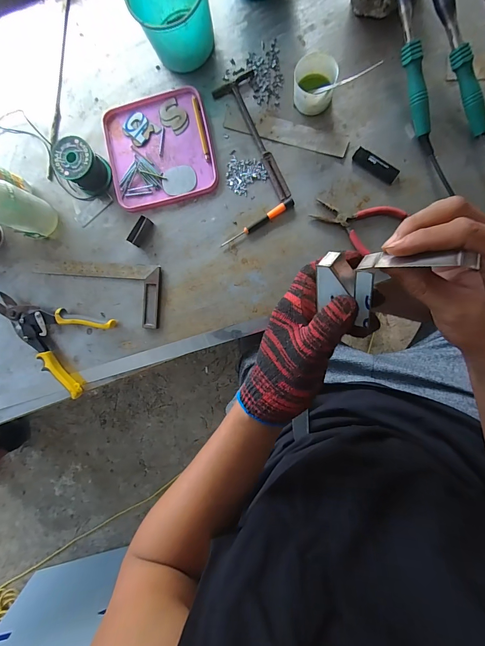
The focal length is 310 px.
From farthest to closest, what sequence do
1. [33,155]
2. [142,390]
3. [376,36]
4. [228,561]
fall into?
1. [142,390]
2. [33,155]
3. [376,36]
4. [228,561]

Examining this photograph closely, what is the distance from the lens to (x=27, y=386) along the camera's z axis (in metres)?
0.59

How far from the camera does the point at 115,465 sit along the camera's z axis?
4.543ft

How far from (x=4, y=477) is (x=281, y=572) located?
1687 mm

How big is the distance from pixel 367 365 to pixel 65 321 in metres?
0.53

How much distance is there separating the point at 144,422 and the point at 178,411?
0.503 feet

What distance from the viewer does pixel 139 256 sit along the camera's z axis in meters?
0.57

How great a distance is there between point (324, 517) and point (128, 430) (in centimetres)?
126.2

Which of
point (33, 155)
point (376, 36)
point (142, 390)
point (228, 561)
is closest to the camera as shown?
point (228, 561)

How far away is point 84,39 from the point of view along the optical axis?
58.3 cm

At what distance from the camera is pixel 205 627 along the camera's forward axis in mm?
207

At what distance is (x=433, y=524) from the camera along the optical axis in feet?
0.88

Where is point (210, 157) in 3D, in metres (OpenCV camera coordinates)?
(-0.056, -0.291, 0.549)

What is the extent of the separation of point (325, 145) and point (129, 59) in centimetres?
39.4

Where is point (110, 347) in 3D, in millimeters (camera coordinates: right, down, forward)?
(-245, 45, 581)

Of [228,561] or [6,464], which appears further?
[6,464]

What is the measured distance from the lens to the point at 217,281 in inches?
21.88

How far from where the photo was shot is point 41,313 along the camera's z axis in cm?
57.1

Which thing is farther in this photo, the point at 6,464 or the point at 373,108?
the point at 6,464

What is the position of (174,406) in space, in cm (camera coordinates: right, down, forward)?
(-29.6, 36.1, 135.9)

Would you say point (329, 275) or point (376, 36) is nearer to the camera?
point (329, 275)

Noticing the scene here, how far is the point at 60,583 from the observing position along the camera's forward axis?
1.25m

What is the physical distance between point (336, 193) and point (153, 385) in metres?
1.09
